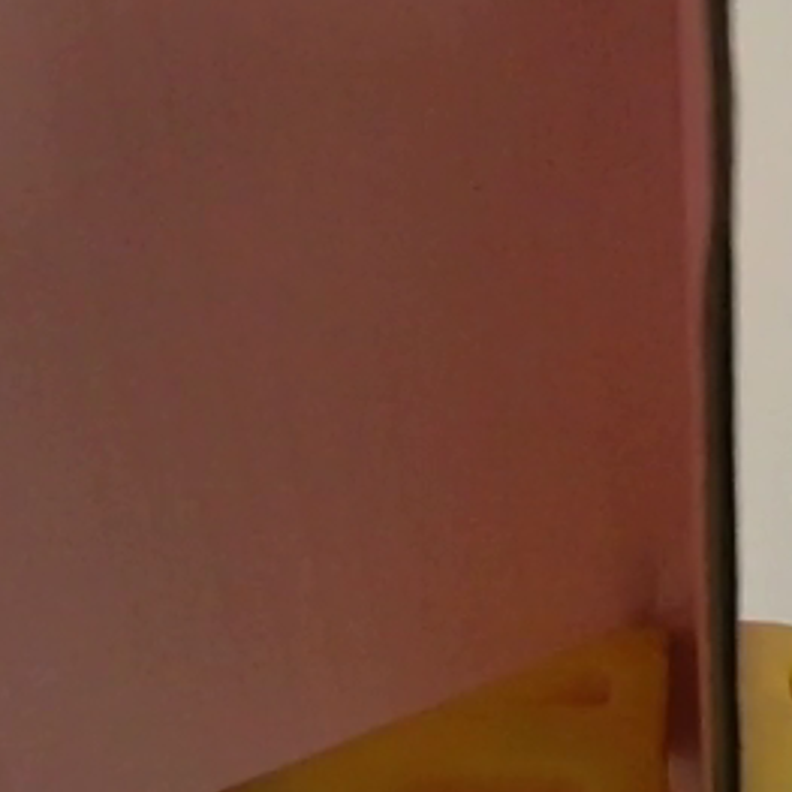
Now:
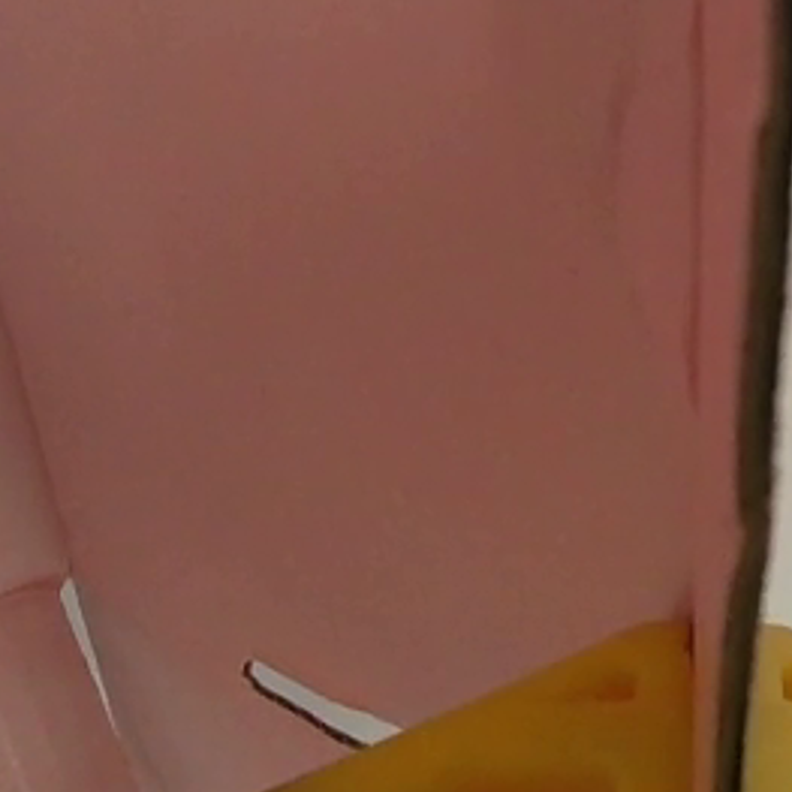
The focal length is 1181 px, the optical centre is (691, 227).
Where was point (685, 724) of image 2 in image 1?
on the gripper
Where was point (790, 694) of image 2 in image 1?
on the gripper
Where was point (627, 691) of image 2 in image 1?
on the gripper
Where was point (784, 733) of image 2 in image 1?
on the gripper
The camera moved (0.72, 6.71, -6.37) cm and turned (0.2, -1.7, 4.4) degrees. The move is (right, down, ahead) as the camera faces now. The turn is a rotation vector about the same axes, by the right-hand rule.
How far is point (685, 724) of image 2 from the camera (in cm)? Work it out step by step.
Match in image 1: it moves with the camera, so can't triangulate
Estimated depth ≈ 7.4 cm
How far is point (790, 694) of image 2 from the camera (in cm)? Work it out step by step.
Match in image 1: it moves with the camera, so can't triangulate
Estimated depth ≈ 8.0 cm
